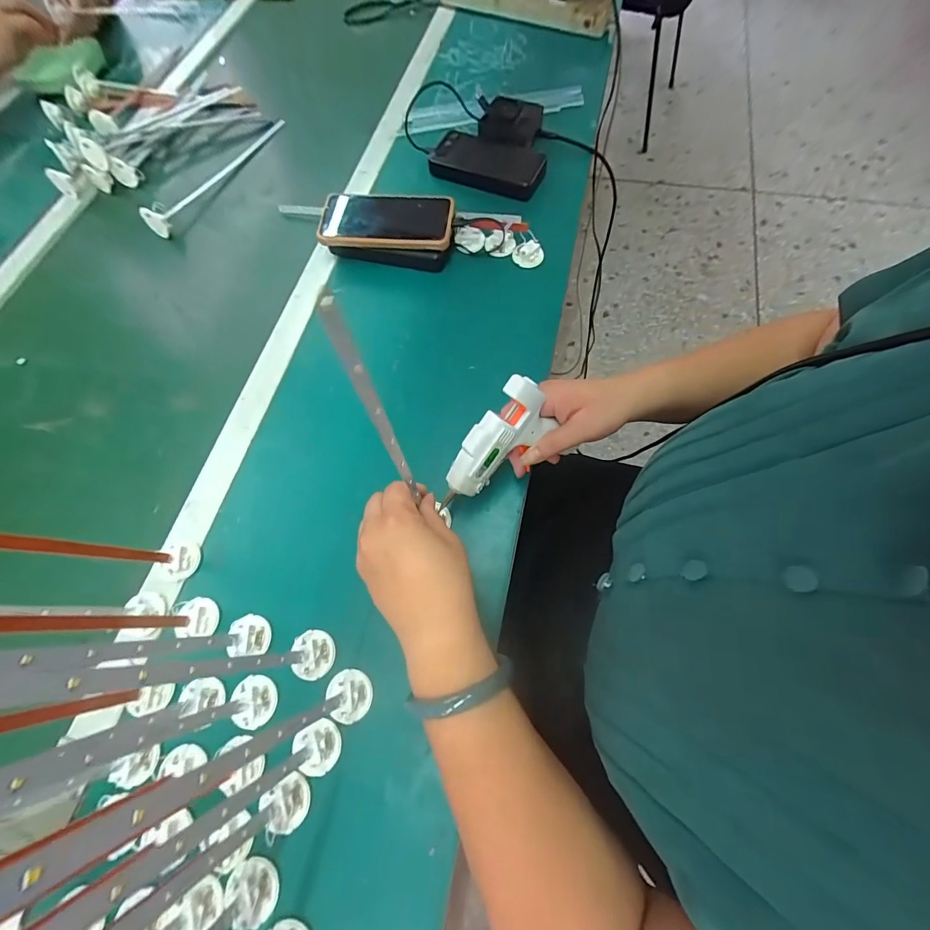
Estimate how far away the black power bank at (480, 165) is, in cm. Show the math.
Endpoints: (431, 150), (543, 178)
Actual span ≈ 15.9 cm
Apparent span = √((543 − 431)² + (178 − 150)²) = 115 px
Focal length ≈ 390 px
Distance = focal length × actual span ÷ apparent span = 390 × 15.9 ÷ 115 = 53.9 cm
